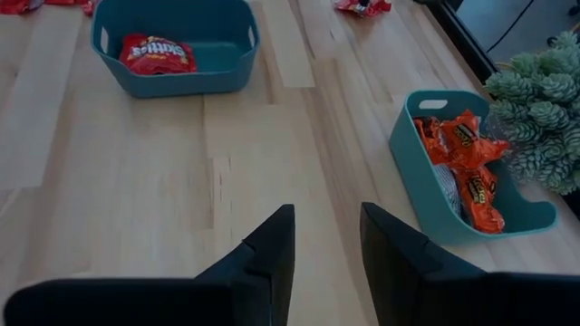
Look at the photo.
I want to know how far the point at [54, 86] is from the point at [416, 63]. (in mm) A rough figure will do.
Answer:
Approximately 445 mm.
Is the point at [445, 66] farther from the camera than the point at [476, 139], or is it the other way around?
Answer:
Probably the point at [445, 66].
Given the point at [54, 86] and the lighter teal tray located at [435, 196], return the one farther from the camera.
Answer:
I think the point at [54, 86].
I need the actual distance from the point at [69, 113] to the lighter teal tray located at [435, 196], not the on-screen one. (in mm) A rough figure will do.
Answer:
I'd say 353 mm.
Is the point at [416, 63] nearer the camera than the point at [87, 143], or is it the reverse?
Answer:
The point at [87, 143], it seems.
